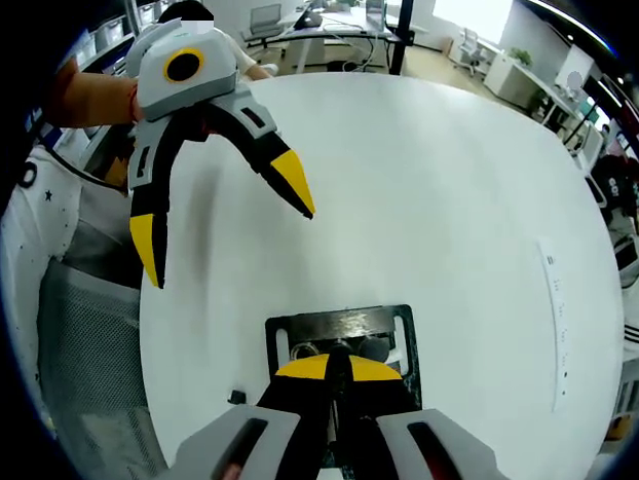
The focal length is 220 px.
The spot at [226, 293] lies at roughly twenty-one centimetres from the camera.
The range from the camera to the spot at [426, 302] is nineteen centimetres.
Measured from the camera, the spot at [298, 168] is fourteen centimetres away.
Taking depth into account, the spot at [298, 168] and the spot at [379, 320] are twelve centimetres apart.
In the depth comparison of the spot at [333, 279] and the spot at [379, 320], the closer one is the spot at [379, 320].
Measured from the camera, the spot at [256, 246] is twenty-three centimetres away.
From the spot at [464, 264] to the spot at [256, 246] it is twenty-three centimetres.
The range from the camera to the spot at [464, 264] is twenty centimetres.
